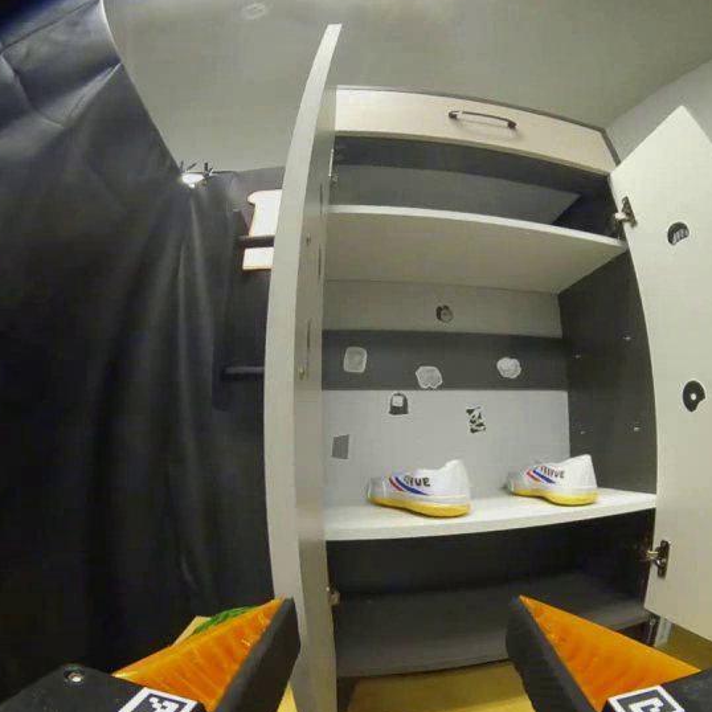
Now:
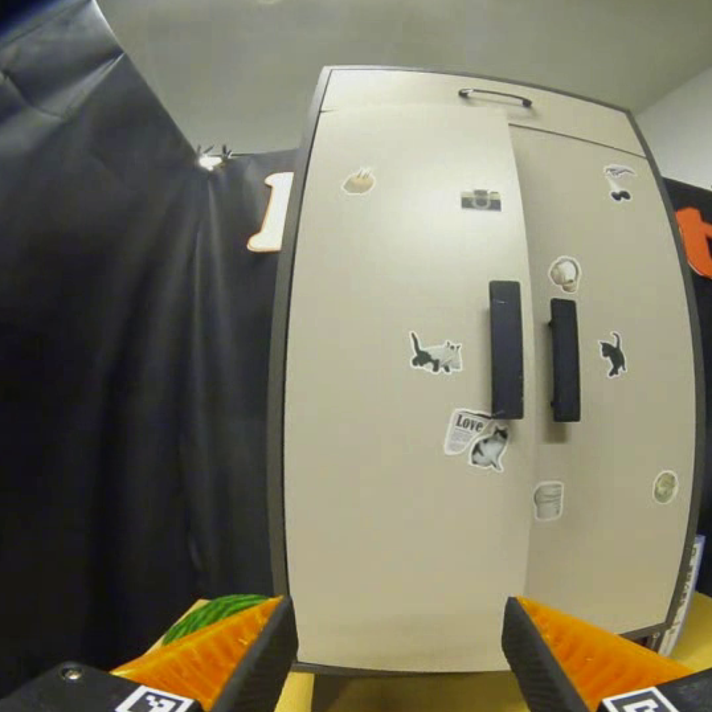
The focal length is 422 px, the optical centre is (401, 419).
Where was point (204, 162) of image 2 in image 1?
[187, 179]
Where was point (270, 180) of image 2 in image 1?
[253, 198]
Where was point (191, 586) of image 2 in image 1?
[186, 606]
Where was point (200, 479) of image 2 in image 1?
[190, 500]
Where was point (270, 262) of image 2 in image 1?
[258, 280]
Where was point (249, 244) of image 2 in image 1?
[233, 261]
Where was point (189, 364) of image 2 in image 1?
[175, 383]
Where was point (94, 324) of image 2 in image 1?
[85, 340]
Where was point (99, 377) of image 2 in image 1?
[90, 395]
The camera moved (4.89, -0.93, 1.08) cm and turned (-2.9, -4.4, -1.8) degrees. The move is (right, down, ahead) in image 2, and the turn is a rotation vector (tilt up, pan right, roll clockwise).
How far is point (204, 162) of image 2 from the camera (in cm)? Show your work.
In image 1: (187, 179)
Lens distortion: too large to triangulate
Depth ~ 90.7 cm
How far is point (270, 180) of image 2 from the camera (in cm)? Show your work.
In image 1: (253, 198)
Lens distortion: too large to triangulate
Depth ~ 95.3 cm
